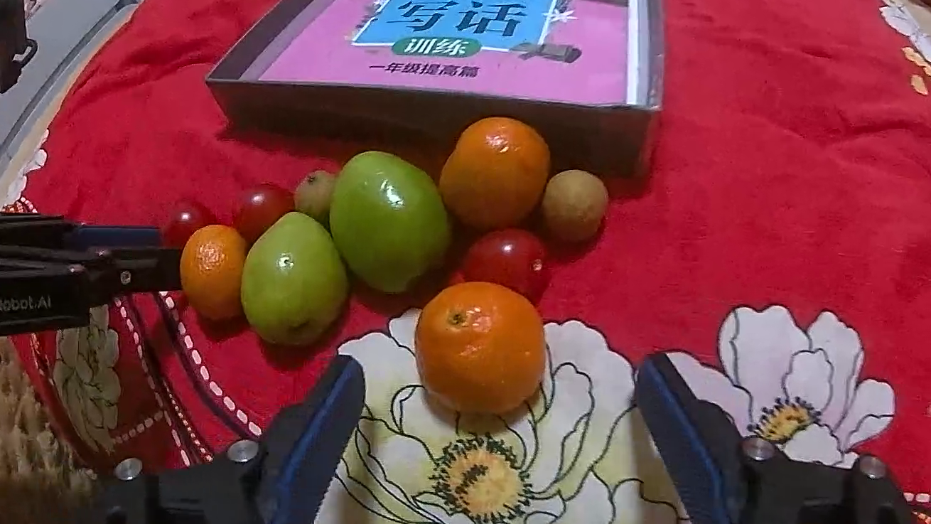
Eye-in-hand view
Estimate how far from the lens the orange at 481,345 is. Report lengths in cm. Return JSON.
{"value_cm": 11.5}
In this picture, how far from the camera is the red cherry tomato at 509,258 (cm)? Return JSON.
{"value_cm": 14.7}
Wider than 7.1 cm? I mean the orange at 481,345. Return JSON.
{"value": false}
